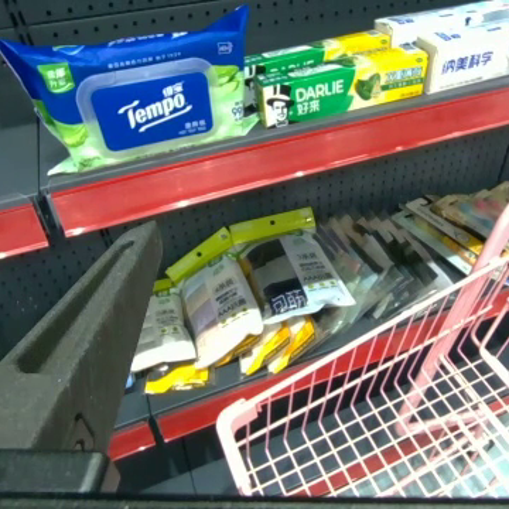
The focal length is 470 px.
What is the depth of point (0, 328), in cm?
80.0
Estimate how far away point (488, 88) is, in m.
0.559
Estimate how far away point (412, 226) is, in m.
1.019
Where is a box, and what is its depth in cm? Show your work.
Position in the image: (304, 94)
Edge pixels: (338, 60), (348, 109)
Apparent size = sqrt((348 - 338)^2 + (109 - 60)^2) = 50 px
Real size ≈ 5.2 cm
Depth = focal length * real size / apparent size = 470 * 5.2 / 50 = 48.9 cm
